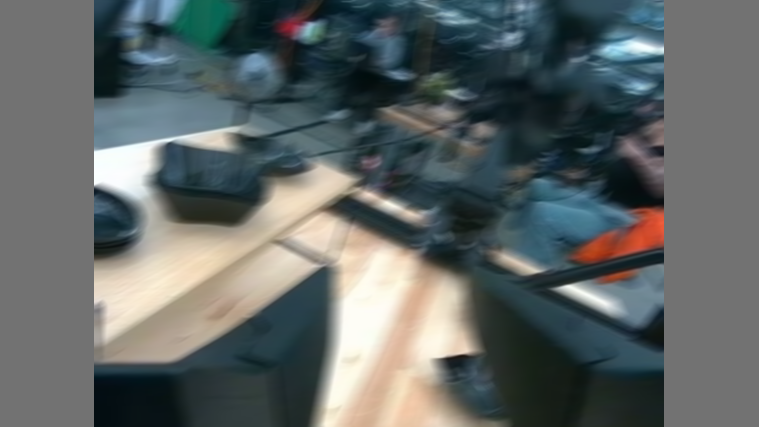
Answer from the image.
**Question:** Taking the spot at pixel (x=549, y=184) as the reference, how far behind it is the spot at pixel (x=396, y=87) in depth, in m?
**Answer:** 1.6m

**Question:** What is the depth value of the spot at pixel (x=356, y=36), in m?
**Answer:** 3.7m

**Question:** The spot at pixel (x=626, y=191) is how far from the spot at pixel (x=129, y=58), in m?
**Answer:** 3.9m

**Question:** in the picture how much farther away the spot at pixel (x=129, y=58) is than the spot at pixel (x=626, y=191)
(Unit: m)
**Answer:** 1.4m

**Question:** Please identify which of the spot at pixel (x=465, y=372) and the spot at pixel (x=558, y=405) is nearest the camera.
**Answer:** the spot at pixel (x=558, y=405)

